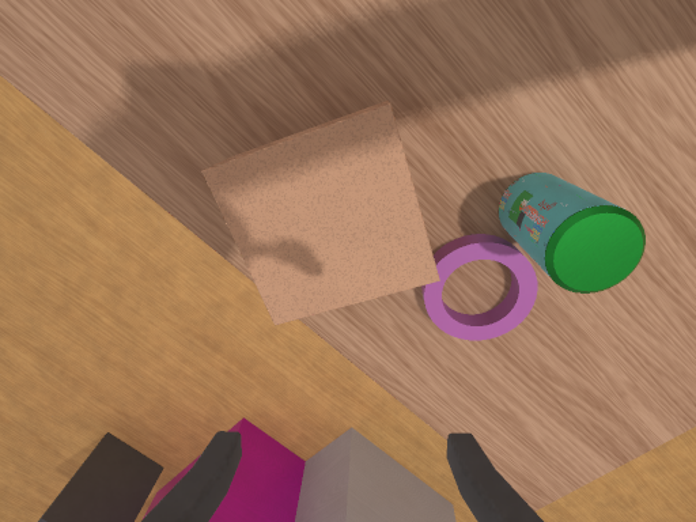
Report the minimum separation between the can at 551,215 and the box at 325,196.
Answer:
72 mm
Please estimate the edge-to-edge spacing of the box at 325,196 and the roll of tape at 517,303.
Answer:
7 mm
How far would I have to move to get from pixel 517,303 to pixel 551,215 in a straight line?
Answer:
139 mm
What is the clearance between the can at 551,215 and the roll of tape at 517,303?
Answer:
8 mm
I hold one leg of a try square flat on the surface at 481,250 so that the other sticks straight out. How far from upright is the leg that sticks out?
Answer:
1°
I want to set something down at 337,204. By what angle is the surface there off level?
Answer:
0°
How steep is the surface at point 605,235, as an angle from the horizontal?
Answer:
0°
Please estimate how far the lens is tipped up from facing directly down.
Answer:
24°
